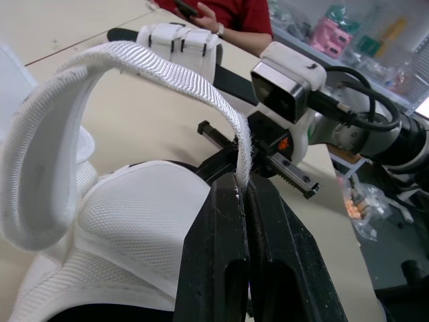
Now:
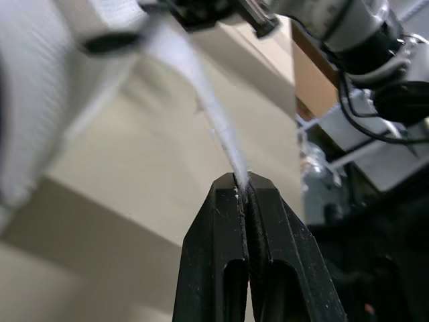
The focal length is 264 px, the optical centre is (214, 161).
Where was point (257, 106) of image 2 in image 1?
[314, 220]
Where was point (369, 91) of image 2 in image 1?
[408, 175]
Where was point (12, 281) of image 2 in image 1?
out of view
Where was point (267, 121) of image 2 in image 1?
[325, 231]
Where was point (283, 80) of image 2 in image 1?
[327, 178]
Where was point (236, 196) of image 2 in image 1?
on the gripper
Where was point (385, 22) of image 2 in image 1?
[402, 128]
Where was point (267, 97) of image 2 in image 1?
[319, 206]
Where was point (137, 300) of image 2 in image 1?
out of view
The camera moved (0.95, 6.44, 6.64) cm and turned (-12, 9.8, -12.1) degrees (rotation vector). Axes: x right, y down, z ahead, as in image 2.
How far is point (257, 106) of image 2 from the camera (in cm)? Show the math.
Same point in image 1: (314, 220)
Lens distortion: small
Corrected for the turn = (314, 220) rotated by (12, -9.8, 12.1) degrees = (255, 176)
Disparity in y = 176 - 106 = 70 px
Pixels from centre = 176 - 161 = 15 px
Depth = (focal length · move down - pixels from centre · move ahead) / disparity = (264 · 6.44 - 15 · 6.64) / 70 = (1700.16 - 99.6) / 70 = 1600.56 / 70 = 22.9 cm
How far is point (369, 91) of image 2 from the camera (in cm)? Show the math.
Same point in image 1: (408, 175)
Lens distortion: small
Corrected for the turn = (408, 175) rotated by (12, -9.8, 12.1) degrees = (345, 153)
Disparity in y = 153 - 91 = 62 px
Pixels from centre = 153 - 161 = -8 px
Depth = (focal length · move down - pixels from centre · move ahead) / disparity = (264 · 6.44 - (-8) · 6.64) / 62 = (1700.16 - (-53.12)) / 62 = 1753.28 / 62 = 28.3 cm
